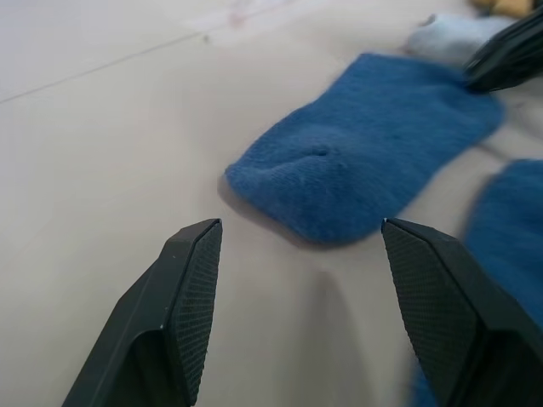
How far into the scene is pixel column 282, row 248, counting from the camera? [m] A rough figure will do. 0.13 meters
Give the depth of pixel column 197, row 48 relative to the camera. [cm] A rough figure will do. 24 centimeters
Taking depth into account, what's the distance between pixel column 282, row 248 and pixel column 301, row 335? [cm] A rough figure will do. 3 centimeters
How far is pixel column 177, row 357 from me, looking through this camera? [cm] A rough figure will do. 6 centimeters
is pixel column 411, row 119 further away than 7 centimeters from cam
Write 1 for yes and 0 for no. 1
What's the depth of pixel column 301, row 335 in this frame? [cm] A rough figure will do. 11 centimeters
